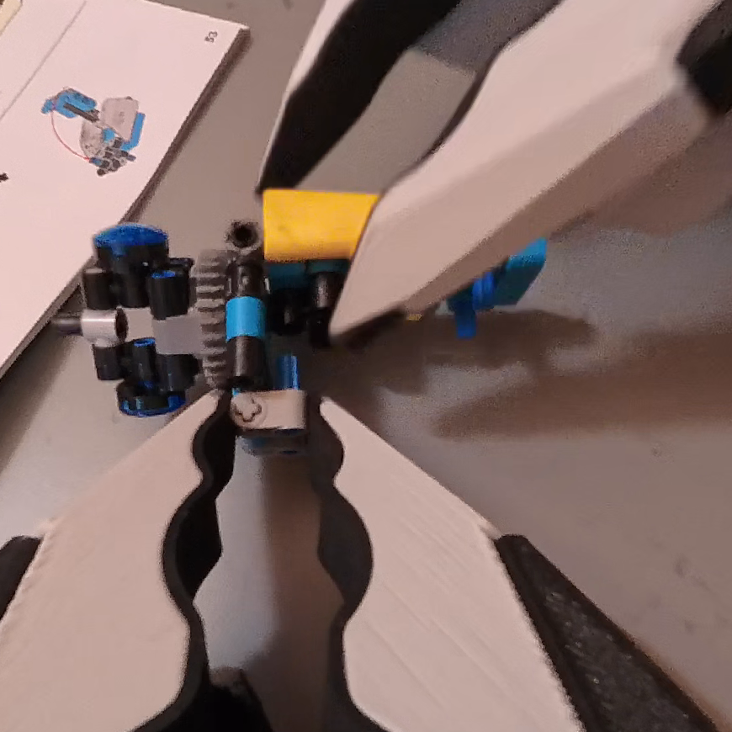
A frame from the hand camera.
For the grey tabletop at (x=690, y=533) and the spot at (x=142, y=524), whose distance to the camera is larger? The grey tabletop at (x=690, y=533)
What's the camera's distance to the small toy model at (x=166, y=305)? ~5.4 in
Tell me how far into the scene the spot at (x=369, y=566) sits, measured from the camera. ~3.5 in
